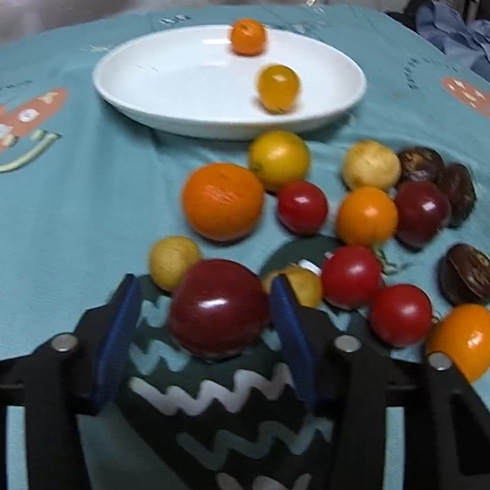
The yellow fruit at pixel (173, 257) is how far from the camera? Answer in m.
Roughly 0.15 m.

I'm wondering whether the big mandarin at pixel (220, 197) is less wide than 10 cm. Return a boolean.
True

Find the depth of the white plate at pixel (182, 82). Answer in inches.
Roughly 12 in.

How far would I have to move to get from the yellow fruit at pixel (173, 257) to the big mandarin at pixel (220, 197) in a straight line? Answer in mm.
Roughly 38 mm.

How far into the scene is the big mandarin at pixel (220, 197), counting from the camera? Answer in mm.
Roughly 162 mm.

